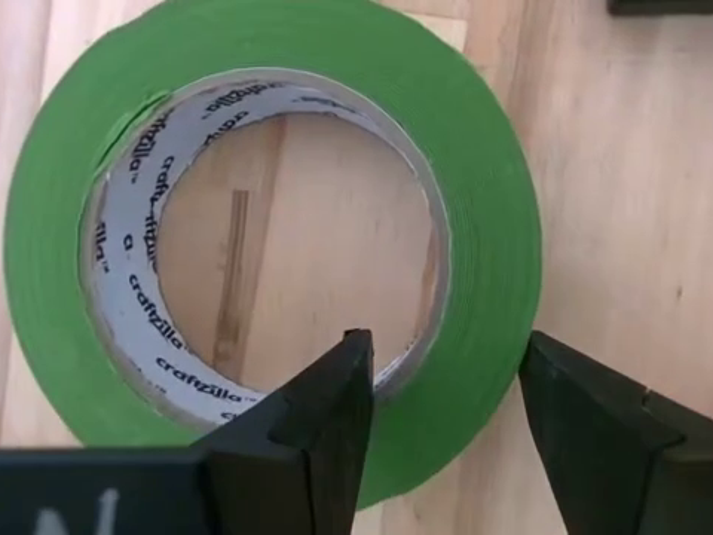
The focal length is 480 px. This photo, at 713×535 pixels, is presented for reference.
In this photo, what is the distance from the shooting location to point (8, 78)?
0.141m

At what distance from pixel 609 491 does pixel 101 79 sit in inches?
4.79

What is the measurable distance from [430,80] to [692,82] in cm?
6.7

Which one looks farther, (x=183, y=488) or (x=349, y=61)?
(x=349, y=61)

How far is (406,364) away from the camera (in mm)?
101

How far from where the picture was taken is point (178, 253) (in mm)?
134

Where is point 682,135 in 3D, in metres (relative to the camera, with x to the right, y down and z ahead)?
(0.078, -0.032, 0.108)

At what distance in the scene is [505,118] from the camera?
9.2 cm

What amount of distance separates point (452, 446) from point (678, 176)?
83 mm

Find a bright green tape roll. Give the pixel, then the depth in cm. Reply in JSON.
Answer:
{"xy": [492, 223], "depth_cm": 9.4}

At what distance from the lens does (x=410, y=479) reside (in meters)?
0.101

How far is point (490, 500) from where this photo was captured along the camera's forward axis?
0.121 m

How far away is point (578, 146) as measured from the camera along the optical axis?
11.3cm

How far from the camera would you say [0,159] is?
0.143 metres

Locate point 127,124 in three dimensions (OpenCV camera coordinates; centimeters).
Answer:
(-4.8, -3.0, 10.6)

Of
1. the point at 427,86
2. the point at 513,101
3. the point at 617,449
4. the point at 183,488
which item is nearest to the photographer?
the point at 183,488

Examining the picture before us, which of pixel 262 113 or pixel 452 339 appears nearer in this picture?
pixel 452 339

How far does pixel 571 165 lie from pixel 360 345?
2.67 inches
